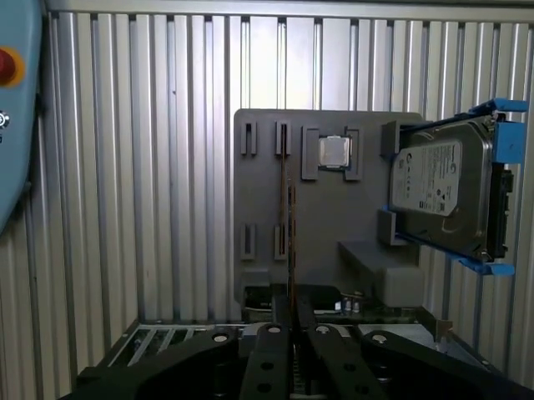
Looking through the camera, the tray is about 36.4 cm away.
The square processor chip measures 3.1 cm across.
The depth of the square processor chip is 34.9 cm.
